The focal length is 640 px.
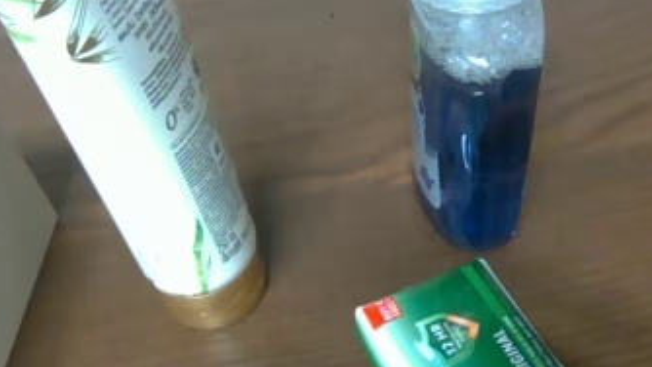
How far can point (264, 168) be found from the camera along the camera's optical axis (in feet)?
1.11

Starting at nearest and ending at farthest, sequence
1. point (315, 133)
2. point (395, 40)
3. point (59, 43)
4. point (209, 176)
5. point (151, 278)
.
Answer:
1. point (59, 43)
2. point (209, 176)
3. point (151, 278)
4. point (315, 133)
5. point (395, 40)

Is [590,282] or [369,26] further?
[369,26]

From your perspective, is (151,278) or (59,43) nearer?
(59,43)

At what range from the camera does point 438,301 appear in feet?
0.76

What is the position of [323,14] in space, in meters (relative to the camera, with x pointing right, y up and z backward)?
(-0.002, 0.117, -0.448)

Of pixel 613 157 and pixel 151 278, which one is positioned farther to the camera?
pixel 613 157

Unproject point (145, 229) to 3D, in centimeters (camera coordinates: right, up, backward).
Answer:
(-6.4, -1.6, -22.3)

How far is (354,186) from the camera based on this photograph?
320mm

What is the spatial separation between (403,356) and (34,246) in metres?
0.19

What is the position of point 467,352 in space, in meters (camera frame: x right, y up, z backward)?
(0.048, -0.058, -0.213)

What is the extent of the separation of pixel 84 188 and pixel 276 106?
0.12 meters

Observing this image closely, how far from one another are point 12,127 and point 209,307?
219 millimetres

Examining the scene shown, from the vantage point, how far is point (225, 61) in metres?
0.42

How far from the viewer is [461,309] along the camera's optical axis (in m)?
0.23

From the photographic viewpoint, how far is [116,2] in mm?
171

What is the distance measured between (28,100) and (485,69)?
0.32 meters

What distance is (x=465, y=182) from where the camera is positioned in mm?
254

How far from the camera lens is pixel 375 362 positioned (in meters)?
0.22

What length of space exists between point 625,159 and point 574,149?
2.4 centimetres

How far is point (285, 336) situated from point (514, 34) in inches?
5.75

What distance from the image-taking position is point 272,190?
1.069 ft

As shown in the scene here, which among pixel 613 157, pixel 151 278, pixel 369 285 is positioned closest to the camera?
pixel 151 278
